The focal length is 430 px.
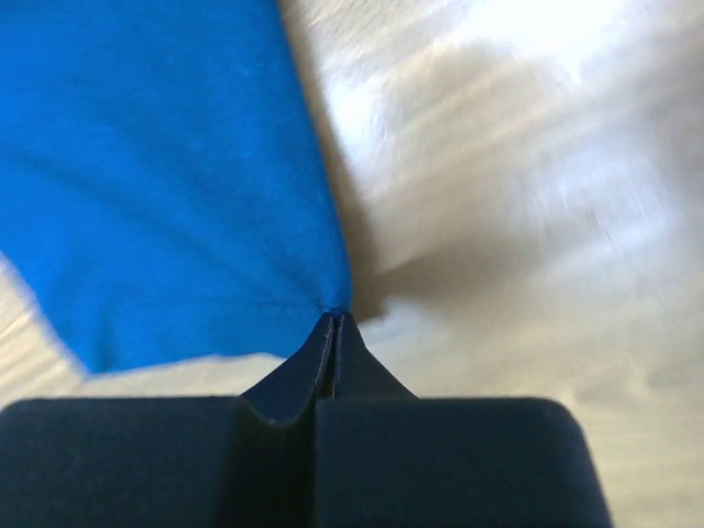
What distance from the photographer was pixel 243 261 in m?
0.16

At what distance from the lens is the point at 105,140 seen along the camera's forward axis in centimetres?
15.8

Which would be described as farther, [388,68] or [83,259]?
[83,259]

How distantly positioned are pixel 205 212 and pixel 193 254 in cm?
1.9

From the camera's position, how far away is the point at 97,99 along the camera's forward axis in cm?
15.3

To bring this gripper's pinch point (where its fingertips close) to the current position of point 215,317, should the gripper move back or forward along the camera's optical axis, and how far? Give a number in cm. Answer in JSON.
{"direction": "forward", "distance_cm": 2.9}

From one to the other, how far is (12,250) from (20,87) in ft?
0.25

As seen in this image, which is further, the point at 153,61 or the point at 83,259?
the point at 83,259

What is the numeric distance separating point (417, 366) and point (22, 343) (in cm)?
21.1

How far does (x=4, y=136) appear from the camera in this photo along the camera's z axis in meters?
0.17

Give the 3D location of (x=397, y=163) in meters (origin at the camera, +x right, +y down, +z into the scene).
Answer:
(0.014, -0.034, 0.144)

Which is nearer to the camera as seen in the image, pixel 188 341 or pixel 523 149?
pixel 523 149

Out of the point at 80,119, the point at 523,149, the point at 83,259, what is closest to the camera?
the point at 523,149

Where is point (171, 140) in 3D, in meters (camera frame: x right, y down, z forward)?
(-0.065, -0.045, 0.152)

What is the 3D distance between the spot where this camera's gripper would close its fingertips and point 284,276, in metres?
0.03

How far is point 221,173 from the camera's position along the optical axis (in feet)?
0.50

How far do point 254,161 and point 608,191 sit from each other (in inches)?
4.48

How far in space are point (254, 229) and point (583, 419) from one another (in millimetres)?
142

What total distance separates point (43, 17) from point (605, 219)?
200 millimetres

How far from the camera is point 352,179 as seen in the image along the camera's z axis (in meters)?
0.15

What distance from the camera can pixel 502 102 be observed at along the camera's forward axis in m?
0.13

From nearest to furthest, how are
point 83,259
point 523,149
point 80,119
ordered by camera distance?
point 523,149 → point 80,119 → point 83,259

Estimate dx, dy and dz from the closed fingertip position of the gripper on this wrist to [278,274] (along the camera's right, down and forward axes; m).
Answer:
(-0.022, -0.017, 0.012)

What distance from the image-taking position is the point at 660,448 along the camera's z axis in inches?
6.25

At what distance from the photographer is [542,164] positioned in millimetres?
133

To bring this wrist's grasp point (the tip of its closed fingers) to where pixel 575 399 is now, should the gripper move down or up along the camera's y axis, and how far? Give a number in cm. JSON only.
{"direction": "down", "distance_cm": 3.0}

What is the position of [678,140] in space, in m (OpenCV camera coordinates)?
(0.092, -0.036, 0.121)
